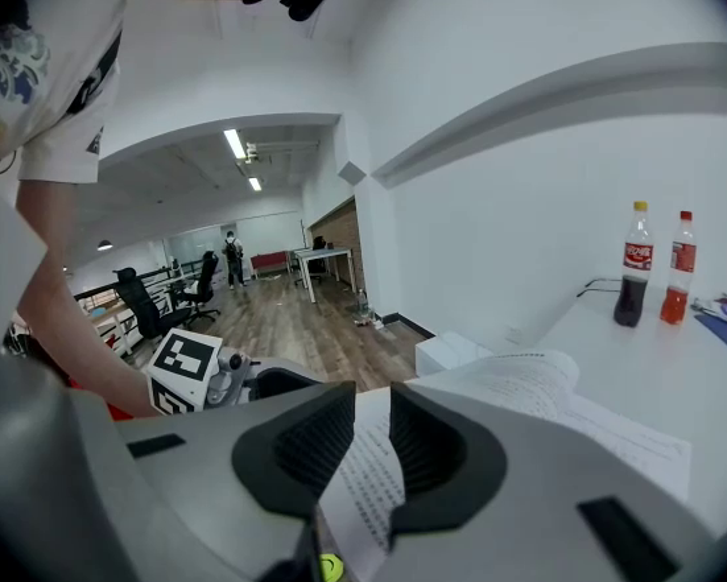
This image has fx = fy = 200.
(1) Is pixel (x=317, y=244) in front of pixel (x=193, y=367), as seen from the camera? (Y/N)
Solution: N.
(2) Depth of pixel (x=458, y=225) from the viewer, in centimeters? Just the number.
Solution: 112
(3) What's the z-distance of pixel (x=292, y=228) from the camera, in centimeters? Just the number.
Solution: 559
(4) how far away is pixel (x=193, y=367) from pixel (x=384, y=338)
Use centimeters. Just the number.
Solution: 178
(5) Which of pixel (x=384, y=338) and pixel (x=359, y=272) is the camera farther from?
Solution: pixel (x=359, y=272)
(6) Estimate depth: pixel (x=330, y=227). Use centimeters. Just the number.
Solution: 394
